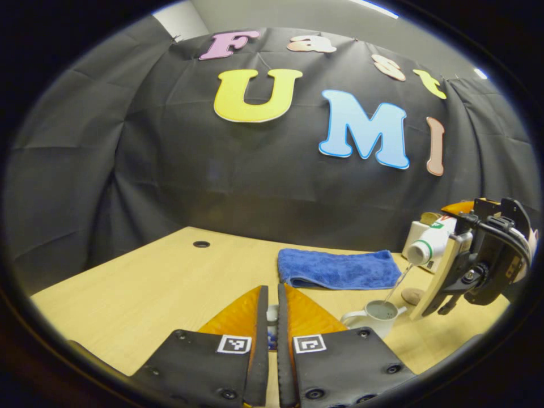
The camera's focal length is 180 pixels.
The Euclidean distance from the folded blue towel at (339, 268) to the point at (389, 279) measures 15.7 cm.
The camera is separated from the folded blue towel at (339, 268) by 45.1 cm.
The point at (256, 250) is at a depth of 62.3 cm.
The estimated depth of the point at (402, 235) from the camera is 65.8 cm.
